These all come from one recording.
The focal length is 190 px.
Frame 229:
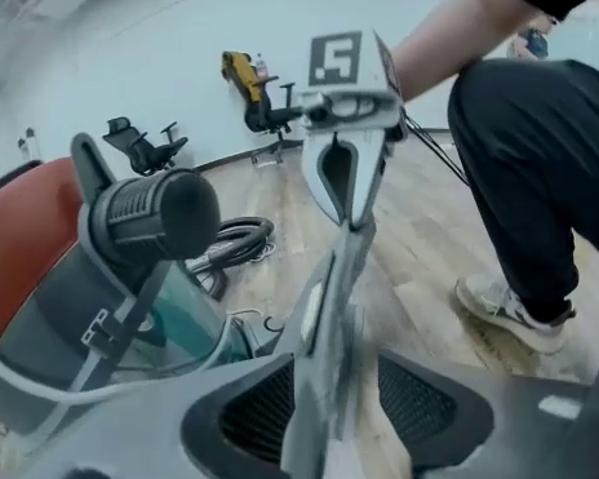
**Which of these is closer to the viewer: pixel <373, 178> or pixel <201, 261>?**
pixel <373, 178>

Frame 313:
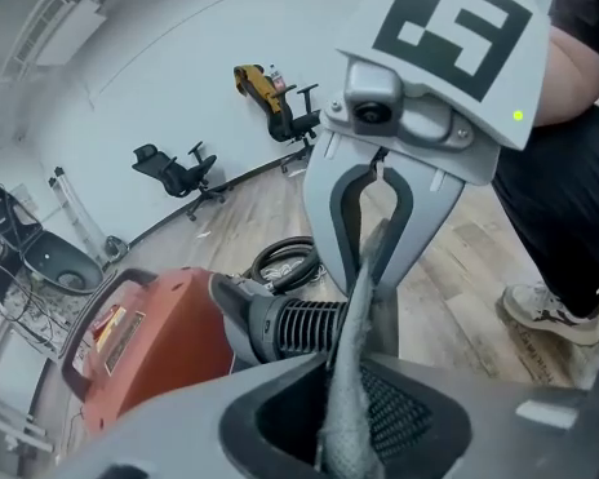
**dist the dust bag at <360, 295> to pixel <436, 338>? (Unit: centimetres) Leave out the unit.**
43.7

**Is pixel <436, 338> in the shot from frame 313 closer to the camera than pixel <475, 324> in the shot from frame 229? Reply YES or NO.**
NO

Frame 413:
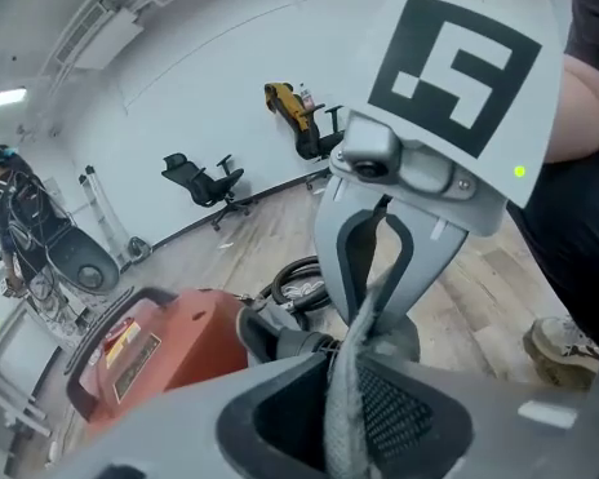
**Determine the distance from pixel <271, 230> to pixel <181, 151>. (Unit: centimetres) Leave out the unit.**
202.5

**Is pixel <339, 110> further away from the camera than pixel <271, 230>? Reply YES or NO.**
YES

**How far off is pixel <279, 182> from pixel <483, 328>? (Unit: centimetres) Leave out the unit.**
255.4

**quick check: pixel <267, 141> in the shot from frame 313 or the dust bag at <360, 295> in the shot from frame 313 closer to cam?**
dust bag at <360, 295> in the shot from frame 313

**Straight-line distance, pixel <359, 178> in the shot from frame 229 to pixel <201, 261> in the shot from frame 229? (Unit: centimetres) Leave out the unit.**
54.3

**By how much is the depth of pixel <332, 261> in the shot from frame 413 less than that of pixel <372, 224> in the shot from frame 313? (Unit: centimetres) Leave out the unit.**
69.0

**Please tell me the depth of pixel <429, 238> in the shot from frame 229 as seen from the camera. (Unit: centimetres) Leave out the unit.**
57.1

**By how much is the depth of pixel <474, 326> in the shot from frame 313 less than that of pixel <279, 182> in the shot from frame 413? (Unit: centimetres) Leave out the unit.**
223.9

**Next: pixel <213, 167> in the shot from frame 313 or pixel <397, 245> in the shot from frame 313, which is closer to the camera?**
pixel <397, 245> in the shot from frame 313

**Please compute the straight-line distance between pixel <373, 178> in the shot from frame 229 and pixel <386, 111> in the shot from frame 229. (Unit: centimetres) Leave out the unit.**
6.5

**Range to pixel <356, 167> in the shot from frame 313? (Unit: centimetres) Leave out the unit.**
11.0

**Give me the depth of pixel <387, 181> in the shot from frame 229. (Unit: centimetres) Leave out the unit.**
101.6

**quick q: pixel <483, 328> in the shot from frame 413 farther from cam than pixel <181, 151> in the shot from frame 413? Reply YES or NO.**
NO

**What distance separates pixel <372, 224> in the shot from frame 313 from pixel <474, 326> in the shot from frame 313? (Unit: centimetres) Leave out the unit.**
57.6

